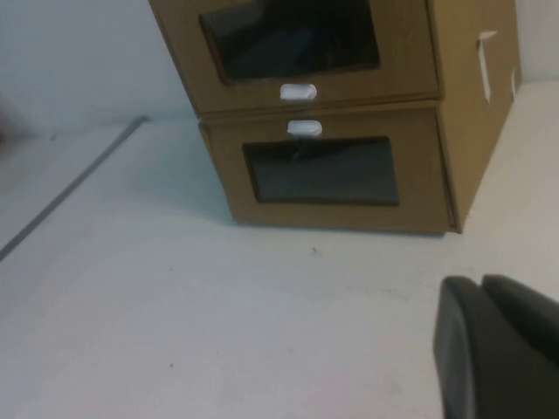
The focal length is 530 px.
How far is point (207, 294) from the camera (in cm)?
55.1
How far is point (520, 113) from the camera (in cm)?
65.6
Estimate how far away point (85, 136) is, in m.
1.142
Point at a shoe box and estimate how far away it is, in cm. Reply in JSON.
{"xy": [301, 44], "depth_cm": 45.8}
